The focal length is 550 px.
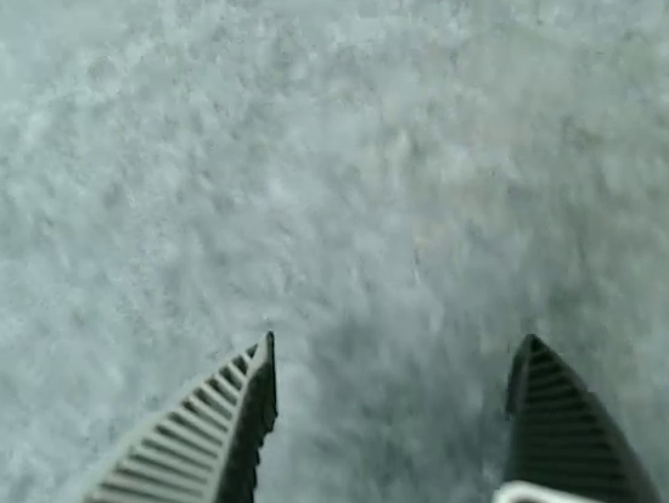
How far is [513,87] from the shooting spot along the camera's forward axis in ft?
0.561

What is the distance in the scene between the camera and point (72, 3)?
0.183 m

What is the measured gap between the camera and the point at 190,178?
16.1cm

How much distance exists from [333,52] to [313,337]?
3.58 inches

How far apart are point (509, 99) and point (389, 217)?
5.4 centimetres

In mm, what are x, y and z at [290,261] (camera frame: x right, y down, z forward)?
(-12, 3, 152)

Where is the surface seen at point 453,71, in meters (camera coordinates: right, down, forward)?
(0.037, -0.056, 0.173)

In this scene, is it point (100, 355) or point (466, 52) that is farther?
point (466, 52)

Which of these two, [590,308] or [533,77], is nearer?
[590,308]

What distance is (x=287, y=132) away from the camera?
0.166 metres

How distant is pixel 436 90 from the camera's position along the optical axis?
0.559ft

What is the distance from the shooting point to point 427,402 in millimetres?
140

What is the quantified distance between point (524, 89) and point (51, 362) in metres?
0.157

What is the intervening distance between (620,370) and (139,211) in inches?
5.34

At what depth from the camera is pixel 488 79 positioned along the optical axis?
172mm

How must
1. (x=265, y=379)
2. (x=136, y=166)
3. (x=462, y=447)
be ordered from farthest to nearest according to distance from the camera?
(x=136, y=166) > (x=462, y=447) > (x=265, y=379)

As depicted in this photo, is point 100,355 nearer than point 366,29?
Yes

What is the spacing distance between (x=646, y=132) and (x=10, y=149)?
0.190m

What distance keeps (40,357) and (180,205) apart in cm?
5.5

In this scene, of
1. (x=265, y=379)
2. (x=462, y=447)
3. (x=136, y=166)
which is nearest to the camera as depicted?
(x=265, y=379)

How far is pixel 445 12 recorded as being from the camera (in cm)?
18.1

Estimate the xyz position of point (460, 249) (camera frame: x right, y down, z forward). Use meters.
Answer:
(0.035, -0.001, 0.153)

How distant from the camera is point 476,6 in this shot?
7.18 inches
